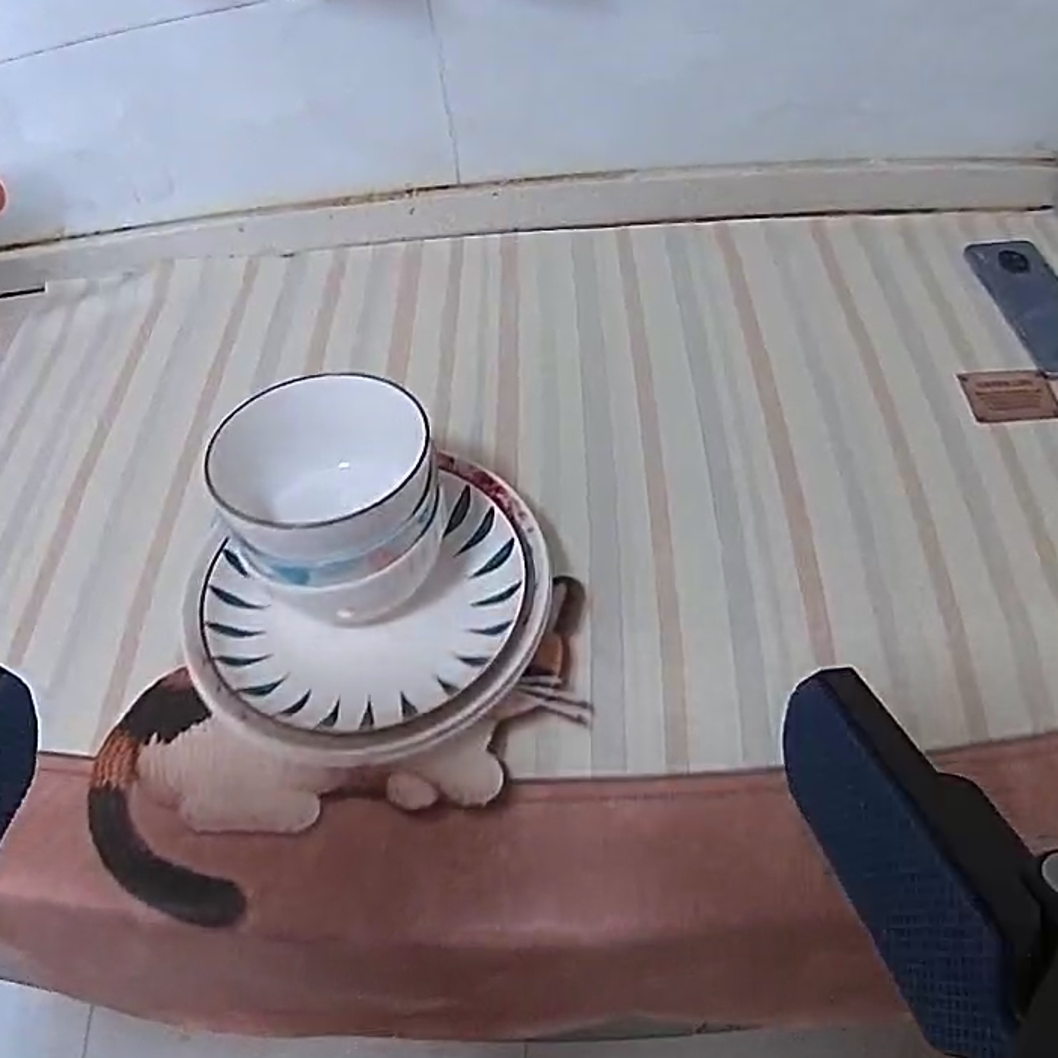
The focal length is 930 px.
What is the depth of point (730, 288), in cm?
66.7
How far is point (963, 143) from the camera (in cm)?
66.2
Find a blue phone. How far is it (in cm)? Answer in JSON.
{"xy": [1019, 281], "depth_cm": 61.1}
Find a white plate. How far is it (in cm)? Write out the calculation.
Position in the image: (324, 689)
Opposite edges: (197, 688), (549, 559)
Size in the image = √((549 − 197)² + (688 − 559)²) = 375 px
Physical size ≈ 19.5 cm
Distance from the camera = focal length × physical size ÷ size in the image = 930 × 19.5 ÷ 375 = 48.4 cm
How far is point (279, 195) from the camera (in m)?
0.768
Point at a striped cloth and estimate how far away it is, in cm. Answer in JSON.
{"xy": [734, 430], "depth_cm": 57.2}
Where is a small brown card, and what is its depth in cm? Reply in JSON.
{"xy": [1002, 397], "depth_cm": 54.3}
